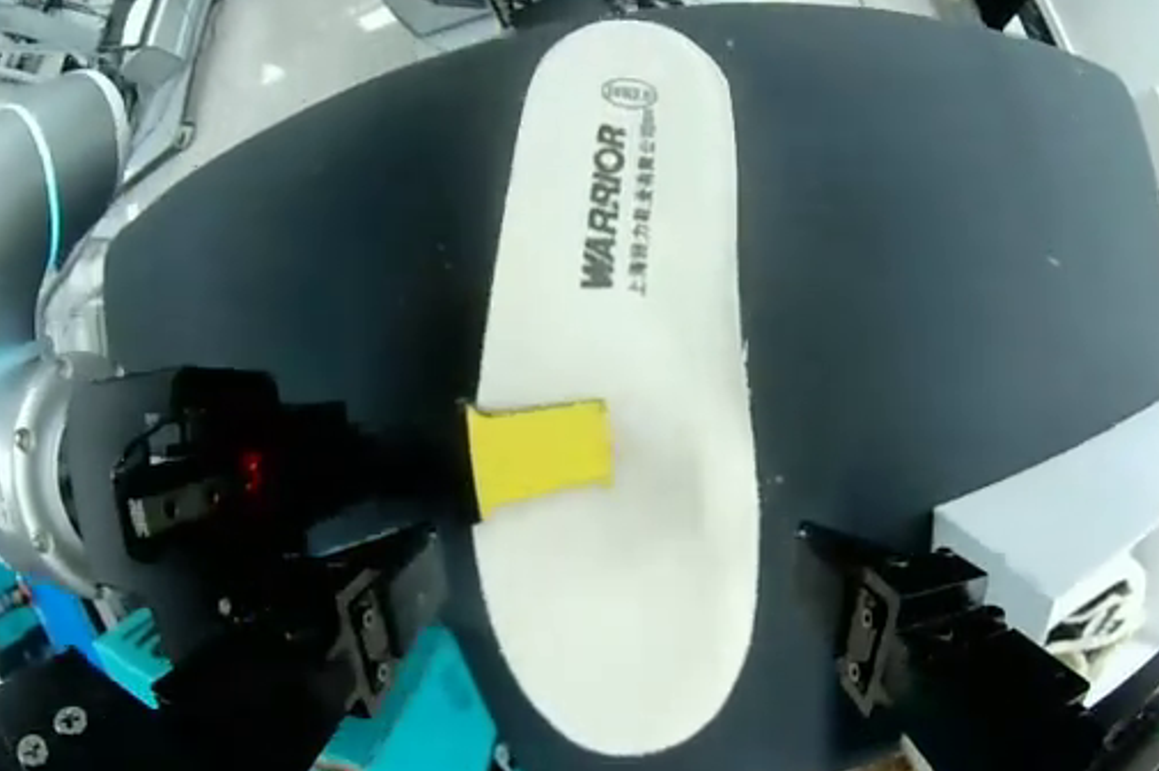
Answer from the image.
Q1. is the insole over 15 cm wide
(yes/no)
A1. no

